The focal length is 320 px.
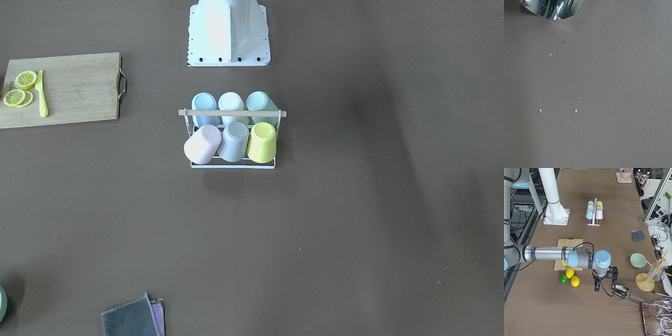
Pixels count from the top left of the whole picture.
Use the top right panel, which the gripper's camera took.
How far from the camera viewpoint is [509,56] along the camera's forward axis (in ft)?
1.119

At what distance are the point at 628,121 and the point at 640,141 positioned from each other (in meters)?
0.025

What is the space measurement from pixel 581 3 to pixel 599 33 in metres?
0.039

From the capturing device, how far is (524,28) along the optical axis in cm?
33.8

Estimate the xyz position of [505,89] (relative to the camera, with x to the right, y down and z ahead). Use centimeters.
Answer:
(-9.2, 0.6, 34.5)

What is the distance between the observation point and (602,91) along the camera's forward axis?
350mm

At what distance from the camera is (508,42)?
33.9 cm

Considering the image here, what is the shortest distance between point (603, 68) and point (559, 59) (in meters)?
0.049

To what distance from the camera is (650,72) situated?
349 millimetres

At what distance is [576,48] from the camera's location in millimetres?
343

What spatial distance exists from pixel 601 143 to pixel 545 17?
5.90 inches

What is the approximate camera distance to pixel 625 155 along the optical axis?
1.178 ft

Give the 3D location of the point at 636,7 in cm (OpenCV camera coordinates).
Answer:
(5.2, -8.2, 34.0)

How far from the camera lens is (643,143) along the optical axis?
35.8 cm

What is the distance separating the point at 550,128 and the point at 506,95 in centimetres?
6.0

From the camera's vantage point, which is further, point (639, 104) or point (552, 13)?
point (639, 104)

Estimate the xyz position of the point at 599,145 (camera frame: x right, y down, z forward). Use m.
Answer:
(0.013, 0.067, 0.357)

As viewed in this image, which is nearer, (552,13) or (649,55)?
(552,13)

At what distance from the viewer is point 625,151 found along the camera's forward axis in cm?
35.9

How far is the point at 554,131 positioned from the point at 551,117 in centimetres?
1.6

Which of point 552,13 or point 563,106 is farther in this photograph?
point 563,106
